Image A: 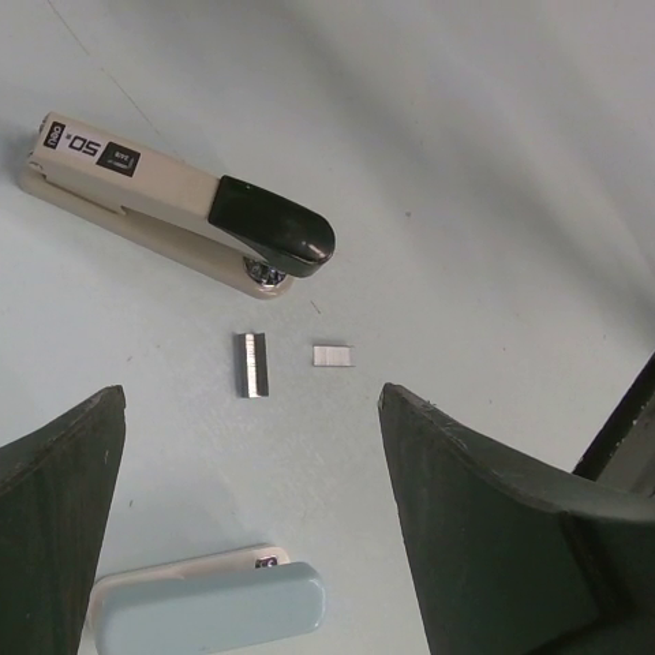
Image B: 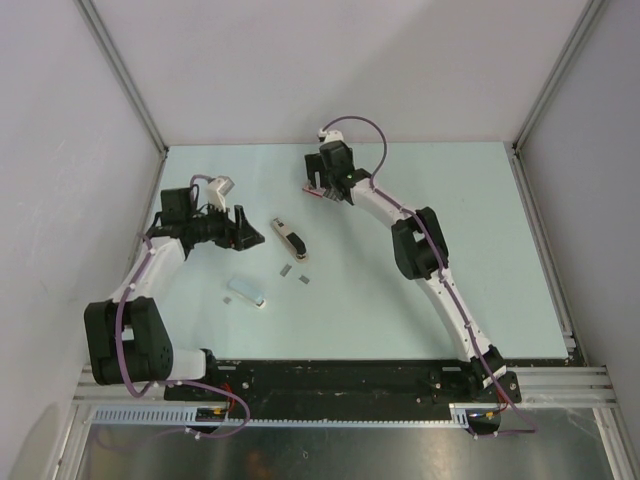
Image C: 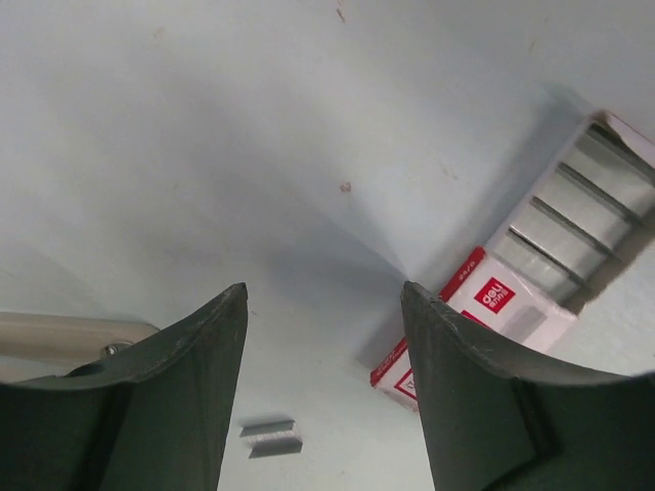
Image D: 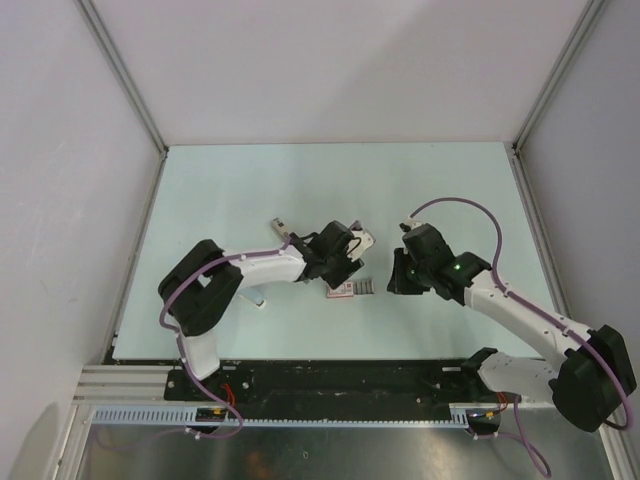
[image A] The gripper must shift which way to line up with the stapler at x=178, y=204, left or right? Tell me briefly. The stapler at x=178, y=204? left.
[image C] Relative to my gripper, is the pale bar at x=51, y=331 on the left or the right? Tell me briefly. Left, that's it.
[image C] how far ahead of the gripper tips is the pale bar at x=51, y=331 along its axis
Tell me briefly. About 0.2 inches.
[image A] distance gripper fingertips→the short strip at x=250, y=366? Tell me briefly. It measures 5.9 inches.
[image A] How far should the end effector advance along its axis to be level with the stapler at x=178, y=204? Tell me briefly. Looks like 4.6 inches.
